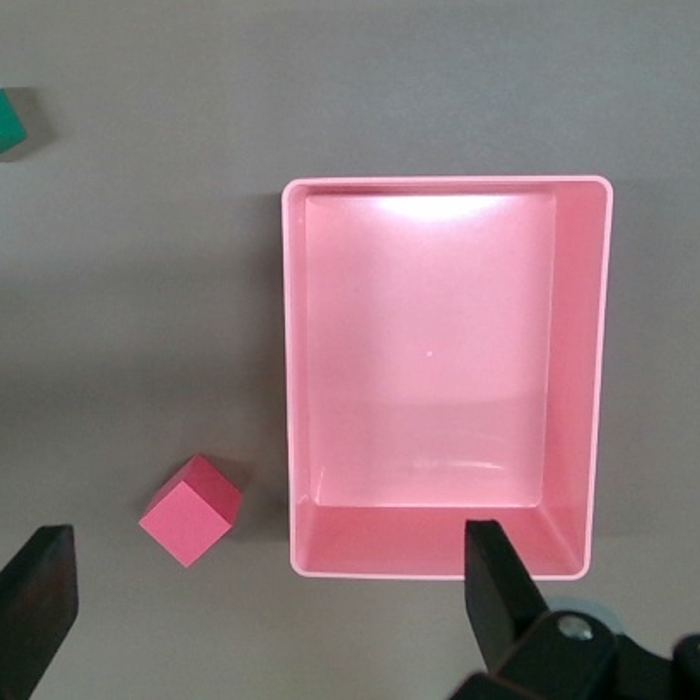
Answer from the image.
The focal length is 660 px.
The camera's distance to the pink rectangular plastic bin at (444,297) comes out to 58.9 cm.
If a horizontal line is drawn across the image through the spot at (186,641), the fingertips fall above it.
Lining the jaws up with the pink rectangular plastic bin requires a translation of 13.0 cm right and 0.6 cm up.
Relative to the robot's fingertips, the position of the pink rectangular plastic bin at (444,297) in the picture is higher.
